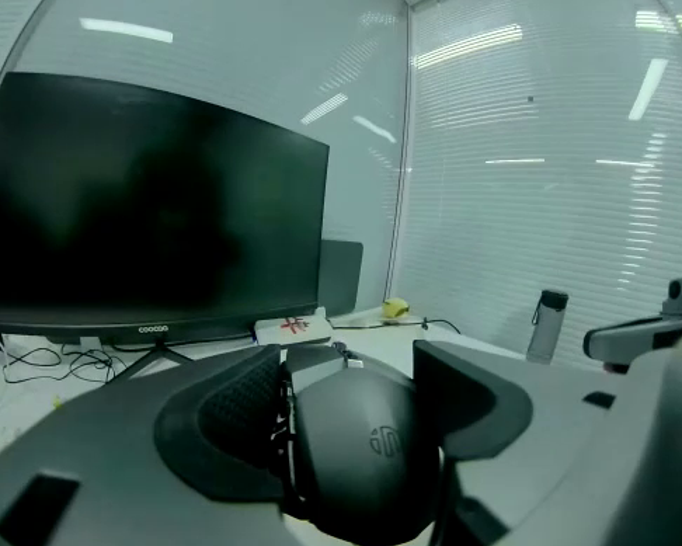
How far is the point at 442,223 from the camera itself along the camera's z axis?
2.370 feet

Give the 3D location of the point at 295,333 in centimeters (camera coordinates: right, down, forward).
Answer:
(-9.6, 12.9, 44.3)

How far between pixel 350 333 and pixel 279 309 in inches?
10.30

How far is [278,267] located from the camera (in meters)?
0.392

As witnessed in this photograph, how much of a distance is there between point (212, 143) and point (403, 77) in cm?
94.5

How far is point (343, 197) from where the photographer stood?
0.642 metres

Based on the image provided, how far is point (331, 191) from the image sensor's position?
609 millimetres

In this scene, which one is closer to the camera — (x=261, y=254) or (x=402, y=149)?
(x=261, y=254)

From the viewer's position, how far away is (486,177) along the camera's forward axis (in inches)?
22.77

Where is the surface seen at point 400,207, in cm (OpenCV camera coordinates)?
(24.9, -27.2, 82.9)

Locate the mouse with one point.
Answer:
(369, 451)

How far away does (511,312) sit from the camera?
563 mm

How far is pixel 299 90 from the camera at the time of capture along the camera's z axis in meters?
0.454

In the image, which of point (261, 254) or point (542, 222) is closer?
point (261, 254)

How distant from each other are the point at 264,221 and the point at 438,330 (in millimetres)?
620

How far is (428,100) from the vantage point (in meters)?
0.679

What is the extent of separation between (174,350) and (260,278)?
0.783 ft

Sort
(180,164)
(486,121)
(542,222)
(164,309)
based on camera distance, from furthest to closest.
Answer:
(486,121) > (542,222) > (164,309) > (180,164)
